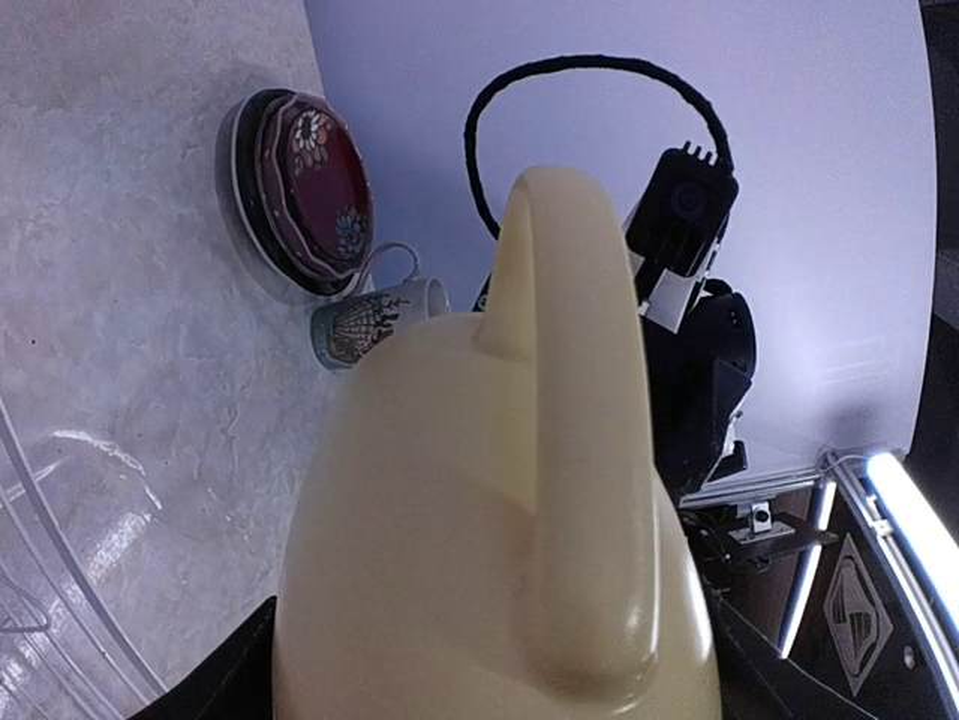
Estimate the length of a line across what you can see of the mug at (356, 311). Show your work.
Actual span ≈ 13.4 cm
Opposite edges: (312, 337), (419, 276)
Span in pixels = sqrt((419 - 312)^2 + (337 - 276)^2) = 123 px
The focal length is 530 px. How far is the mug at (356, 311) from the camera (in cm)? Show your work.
Depth = focal length * actual span / span in pixels = 530 * 13.4 / 123 = 57.7 cm
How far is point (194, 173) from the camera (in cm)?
38.1
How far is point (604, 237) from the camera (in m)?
0.077
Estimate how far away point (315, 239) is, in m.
0.458
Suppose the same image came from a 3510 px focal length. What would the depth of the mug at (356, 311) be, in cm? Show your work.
Depth = focal length * actual span / span in pixels = 3510 * 13.4 / 123 = 382.4 cm
